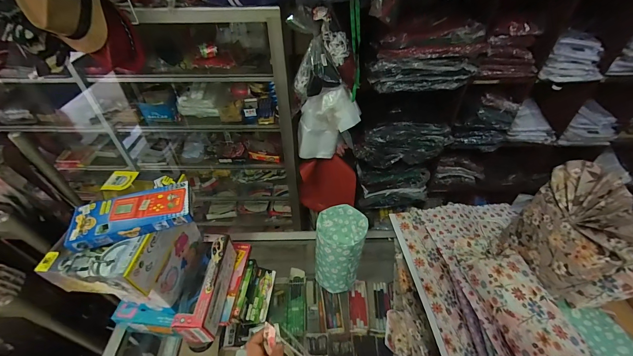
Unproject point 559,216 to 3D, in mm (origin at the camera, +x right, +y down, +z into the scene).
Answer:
(489, 78, 575)

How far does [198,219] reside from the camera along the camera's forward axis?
1.753 meters

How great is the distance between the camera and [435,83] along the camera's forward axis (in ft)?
3.458

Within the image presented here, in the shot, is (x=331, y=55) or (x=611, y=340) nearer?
(x=611, y=340)

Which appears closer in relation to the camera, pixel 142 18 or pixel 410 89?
pixel 142 18

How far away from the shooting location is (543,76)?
3.419 ft

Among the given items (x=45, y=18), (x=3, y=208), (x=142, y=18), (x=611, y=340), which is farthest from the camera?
(x=142, y=18)

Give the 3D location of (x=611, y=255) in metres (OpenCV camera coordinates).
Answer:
(0.510, 0.135, 0.495)

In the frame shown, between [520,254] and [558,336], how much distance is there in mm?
183

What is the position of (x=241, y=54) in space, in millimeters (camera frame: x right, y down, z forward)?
(-283, -466, 1075)

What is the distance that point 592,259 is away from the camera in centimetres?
51.4

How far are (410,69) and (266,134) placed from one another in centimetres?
74.1

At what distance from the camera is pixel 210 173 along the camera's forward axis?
1615 mm

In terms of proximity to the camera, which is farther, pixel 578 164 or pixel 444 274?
pixel 444 274

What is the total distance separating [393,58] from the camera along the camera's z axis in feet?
3.181

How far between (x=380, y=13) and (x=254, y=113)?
63.9 cm

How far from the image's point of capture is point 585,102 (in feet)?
3.799

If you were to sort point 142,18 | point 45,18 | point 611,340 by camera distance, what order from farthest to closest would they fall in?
point 142,18, point 45,18, point 611,340

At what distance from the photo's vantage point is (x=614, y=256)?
1.605ft

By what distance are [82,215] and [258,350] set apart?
344mm

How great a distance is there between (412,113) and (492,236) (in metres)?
0.625

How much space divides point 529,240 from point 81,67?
1474mm

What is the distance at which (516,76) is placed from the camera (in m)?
1.057
